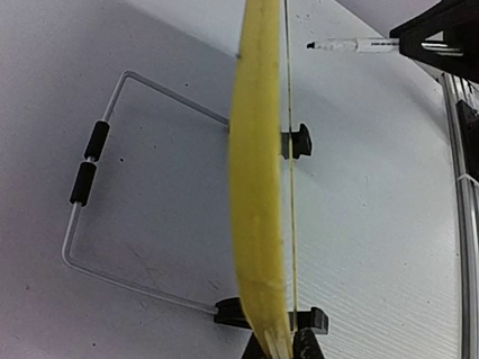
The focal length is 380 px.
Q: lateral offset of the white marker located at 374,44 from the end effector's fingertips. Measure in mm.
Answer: right: 59 mm
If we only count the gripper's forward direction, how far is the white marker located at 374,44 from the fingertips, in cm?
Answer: 19.0 cm
